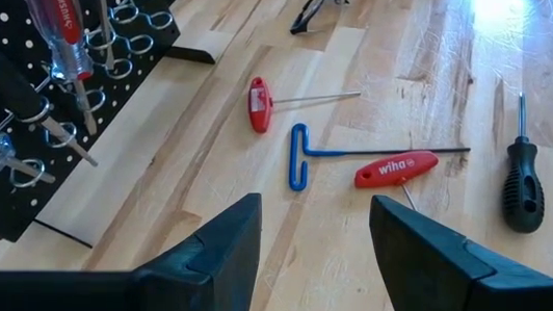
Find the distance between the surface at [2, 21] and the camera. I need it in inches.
10.1 in
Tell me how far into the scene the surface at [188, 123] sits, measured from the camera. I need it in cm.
38.7 cm
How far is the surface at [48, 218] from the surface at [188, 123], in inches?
6.8 in
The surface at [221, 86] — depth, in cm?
41.2 cm
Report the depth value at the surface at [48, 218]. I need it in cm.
34.2 cm
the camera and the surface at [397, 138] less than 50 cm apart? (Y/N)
Y
